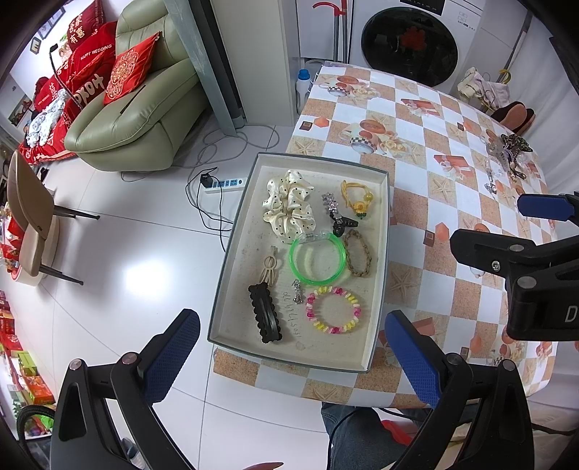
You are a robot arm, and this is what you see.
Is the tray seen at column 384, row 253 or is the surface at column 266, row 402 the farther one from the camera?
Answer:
The surface at column 266, row 402 is further away.
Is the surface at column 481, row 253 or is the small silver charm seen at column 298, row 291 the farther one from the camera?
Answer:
The small silver charm seen at column 298, row 291 is further away.
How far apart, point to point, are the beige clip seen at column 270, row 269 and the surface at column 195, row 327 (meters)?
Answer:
They're about 0.206 m apart.
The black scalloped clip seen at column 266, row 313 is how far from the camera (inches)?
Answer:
Maybe 11.2 in.
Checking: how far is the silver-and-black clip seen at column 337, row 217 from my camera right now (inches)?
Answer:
Looks like 11.8 in.
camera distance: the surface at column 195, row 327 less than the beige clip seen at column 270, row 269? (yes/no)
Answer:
Yes.
